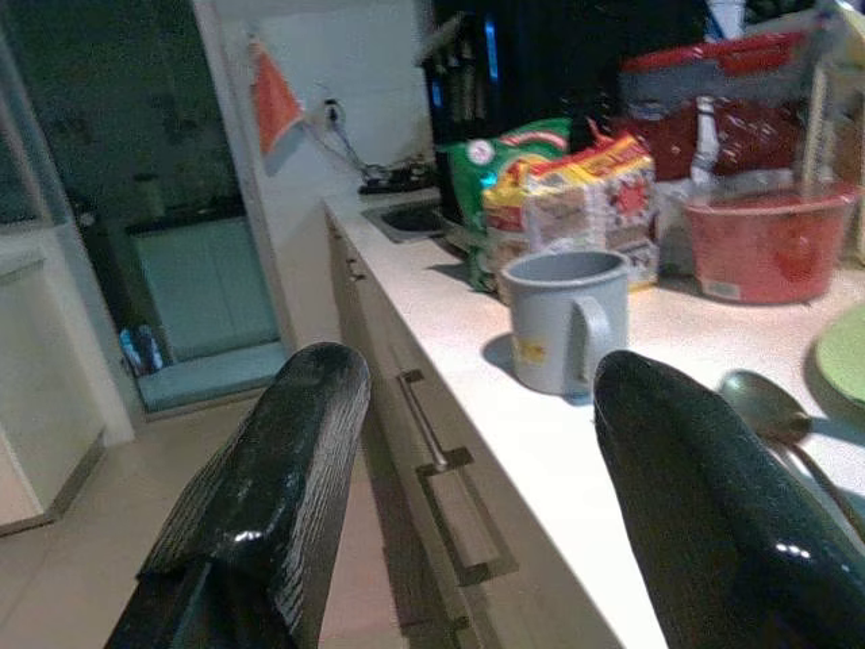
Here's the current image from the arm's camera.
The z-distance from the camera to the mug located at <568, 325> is 33.9 cm.
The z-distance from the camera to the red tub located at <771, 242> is 42.8 cm.
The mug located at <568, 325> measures 7.5 cm across.
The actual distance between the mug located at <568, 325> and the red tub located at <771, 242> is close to 21.1 cm.
